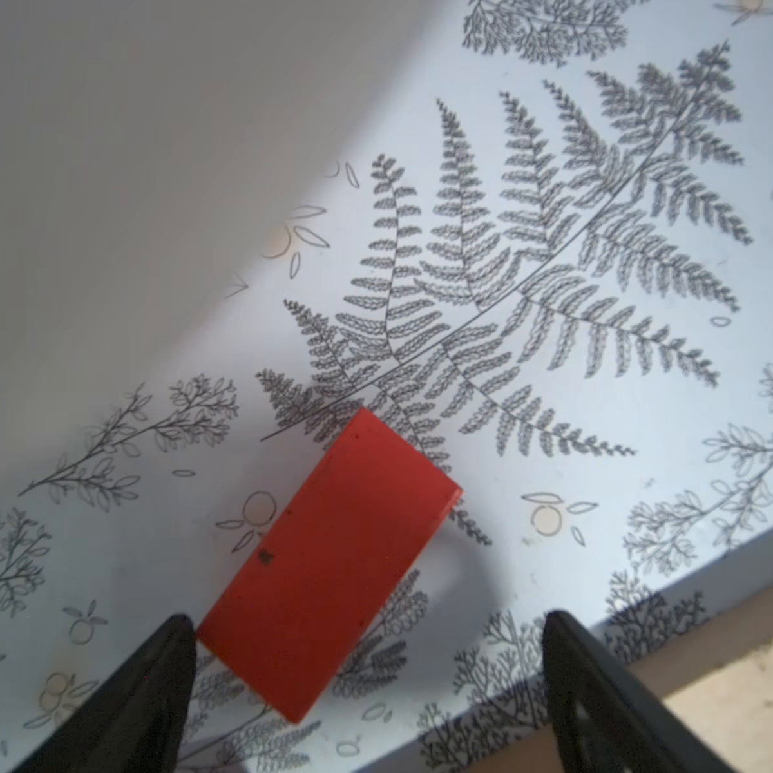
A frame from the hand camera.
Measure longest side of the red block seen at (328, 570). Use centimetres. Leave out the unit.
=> 6.1
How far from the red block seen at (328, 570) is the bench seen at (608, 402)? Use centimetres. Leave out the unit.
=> 8.1
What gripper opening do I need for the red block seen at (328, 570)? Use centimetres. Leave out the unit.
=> 2.9
